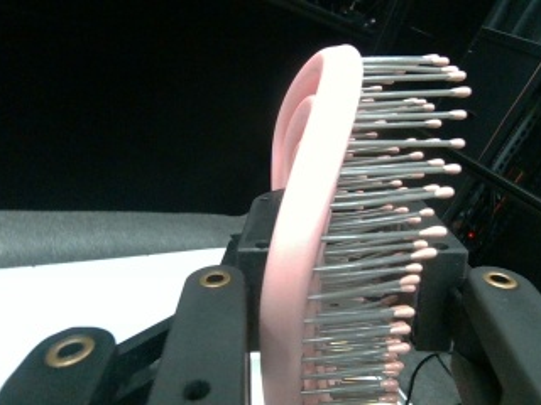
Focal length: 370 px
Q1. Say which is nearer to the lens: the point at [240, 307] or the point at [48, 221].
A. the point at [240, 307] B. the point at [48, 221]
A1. A

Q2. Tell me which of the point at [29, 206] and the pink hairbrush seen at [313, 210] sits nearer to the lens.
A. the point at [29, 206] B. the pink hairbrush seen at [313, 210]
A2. B

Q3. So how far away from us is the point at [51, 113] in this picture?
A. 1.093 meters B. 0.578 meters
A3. A

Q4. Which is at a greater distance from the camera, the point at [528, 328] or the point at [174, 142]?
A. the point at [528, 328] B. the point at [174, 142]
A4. B

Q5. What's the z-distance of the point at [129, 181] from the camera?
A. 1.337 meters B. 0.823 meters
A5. A

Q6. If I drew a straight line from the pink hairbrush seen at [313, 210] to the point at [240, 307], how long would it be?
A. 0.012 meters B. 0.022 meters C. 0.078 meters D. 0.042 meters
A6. B

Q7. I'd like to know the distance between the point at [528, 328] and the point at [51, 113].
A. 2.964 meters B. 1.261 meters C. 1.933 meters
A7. B

